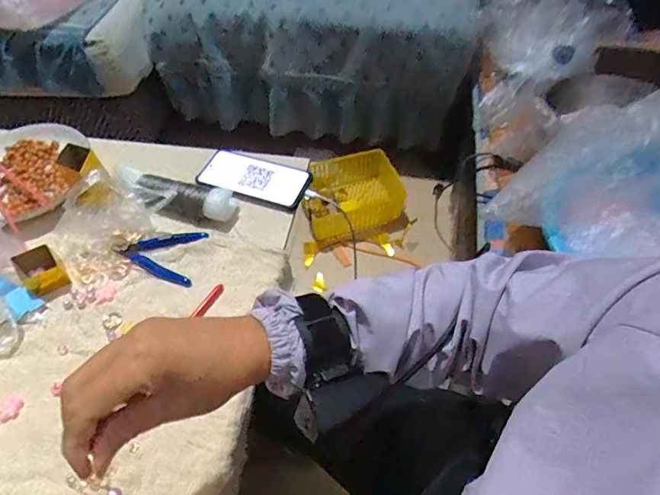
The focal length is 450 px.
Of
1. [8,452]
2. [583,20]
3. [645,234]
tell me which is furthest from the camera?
[583,20]

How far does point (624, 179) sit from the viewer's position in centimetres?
76.6

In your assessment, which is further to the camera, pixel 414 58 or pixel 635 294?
pixel 414 58

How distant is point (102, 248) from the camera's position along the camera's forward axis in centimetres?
58.3

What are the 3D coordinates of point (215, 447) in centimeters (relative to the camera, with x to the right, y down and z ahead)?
(-11.3, 19.7, 44.0)

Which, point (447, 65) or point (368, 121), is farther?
point (368, 121)

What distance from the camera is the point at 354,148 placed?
4.283ft

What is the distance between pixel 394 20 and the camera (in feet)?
3.447

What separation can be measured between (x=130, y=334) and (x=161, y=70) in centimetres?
110.2

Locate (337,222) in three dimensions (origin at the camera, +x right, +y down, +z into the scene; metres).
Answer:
(0.019, -0.065, 1.167)

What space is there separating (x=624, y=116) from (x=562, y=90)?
23.8 centimetres

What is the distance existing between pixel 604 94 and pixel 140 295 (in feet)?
3.367

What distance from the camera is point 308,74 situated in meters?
1.114

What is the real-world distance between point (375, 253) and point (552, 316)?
0.876 meters

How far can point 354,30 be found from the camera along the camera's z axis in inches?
39.40

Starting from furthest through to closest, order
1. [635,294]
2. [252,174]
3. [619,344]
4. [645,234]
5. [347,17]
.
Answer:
[347,17]
[645,234]
[252,174]
[635,294]
[619,344]

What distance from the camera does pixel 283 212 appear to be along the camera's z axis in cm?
61.0

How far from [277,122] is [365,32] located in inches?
14.62

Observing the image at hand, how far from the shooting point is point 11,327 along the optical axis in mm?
512

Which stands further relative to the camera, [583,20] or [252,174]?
[583,20]

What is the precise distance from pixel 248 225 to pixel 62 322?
0.248 metres

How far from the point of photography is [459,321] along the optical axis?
352 millimetres

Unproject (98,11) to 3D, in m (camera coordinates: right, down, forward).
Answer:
(-0.566, -0.580, 1.093)
